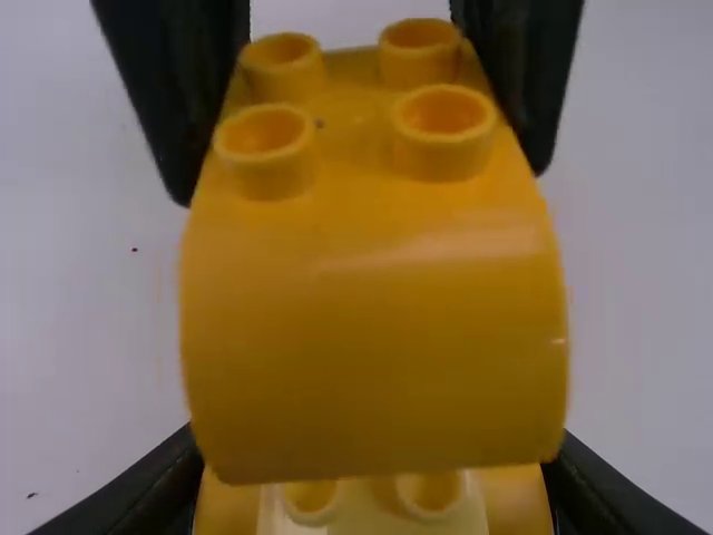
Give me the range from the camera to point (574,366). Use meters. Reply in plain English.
Its depth is about 0.111 m.
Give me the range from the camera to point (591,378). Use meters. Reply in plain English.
Its depth is about 0.109 m.
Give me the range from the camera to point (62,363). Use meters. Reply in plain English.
Its depth is about 0.119 m.
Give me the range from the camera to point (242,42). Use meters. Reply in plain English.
Its depth is about 0.066 m.
